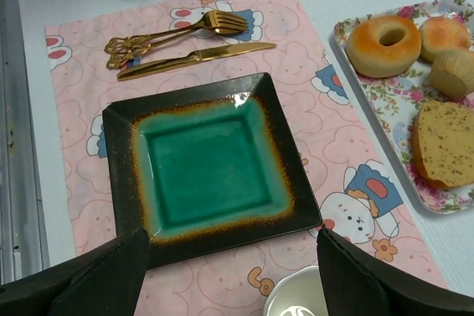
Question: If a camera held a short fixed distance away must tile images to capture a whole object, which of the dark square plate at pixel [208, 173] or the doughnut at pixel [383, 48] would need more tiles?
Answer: The dark square plate.

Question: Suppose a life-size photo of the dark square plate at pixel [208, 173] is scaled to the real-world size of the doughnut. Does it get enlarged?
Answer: No.

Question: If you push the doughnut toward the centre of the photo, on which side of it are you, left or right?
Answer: Right.

